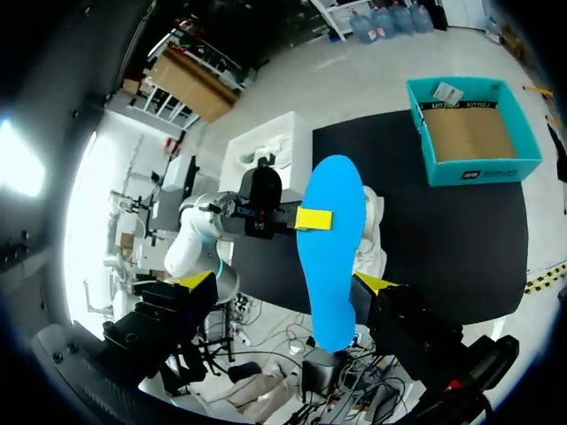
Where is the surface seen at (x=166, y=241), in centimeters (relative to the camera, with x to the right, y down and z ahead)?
(-241.7, 66.7, 326.4)

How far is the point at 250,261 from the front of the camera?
2.548 ft

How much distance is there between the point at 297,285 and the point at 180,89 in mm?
3658

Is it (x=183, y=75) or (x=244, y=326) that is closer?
(x=244, y=326)

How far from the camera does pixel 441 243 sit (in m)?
0.37

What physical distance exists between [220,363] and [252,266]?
2.18 meters

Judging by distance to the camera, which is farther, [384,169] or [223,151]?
[223,151]

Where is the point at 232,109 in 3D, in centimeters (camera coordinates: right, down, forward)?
(-96.2, -182.6, 300.9)

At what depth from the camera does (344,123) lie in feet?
2.12

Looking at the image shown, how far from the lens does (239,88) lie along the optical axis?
295.0cm

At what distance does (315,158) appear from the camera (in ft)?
2.27

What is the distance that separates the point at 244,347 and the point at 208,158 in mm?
2959

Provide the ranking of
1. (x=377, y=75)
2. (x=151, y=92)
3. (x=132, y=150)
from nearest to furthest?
1. (x=377, y=75)
2. (x=151, y=92)
3. (x=132, y=150)

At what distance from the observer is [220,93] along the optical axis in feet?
9.22

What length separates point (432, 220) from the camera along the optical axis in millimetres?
404

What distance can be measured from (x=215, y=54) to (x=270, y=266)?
359.2 centimetres

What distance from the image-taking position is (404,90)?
1.21 metres

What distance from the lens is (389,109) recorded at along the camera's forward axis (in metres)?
1.29

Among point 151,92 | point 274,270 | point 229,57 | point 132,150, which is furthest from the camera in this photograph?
point 132,150

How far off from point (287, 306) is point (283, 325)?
104.7 cm

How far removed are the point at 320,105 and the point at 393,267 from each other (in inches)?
72.32

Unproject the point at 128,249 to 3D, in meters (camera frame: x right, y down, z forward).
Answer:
(-3.305, 0.858, 2.885)

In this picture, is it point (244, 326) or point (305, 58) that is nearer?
point (244, 326)
